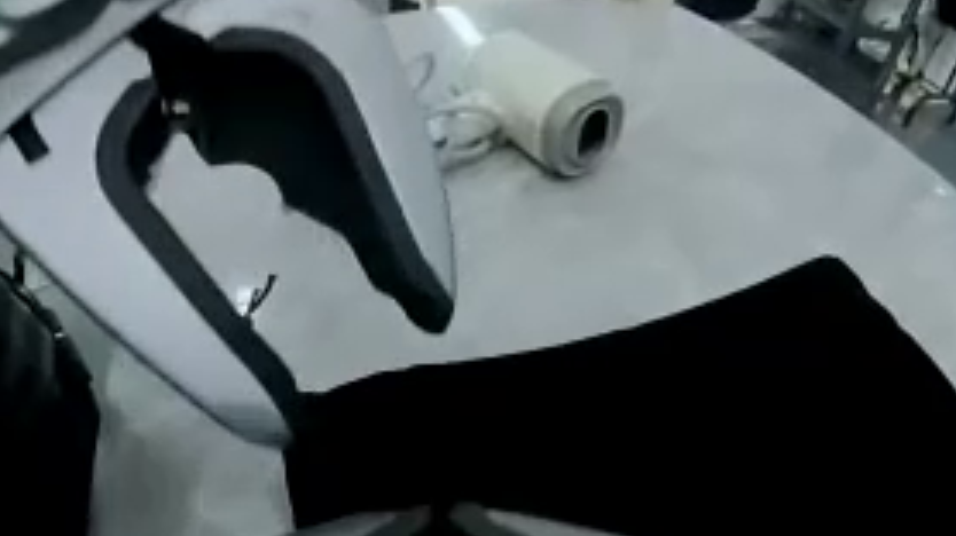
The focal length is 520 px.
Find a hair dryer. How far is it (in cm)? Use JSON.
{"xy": [541, 118], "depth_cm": 33.8}
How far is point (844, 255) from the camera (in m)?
0.311
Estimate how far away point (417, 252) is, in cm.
12.9
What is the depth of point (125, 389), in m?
0.249
